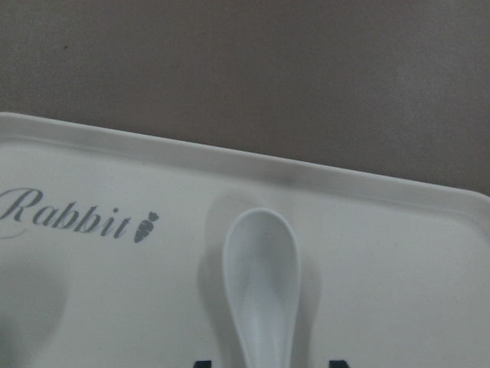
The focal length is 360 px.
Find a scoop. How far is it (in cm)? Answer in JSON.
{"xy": [261, 258], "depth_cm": 17.1}
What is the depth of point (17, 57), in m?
0.209
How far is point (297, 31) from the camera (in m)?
0.224
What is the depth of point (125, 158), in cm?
19.2
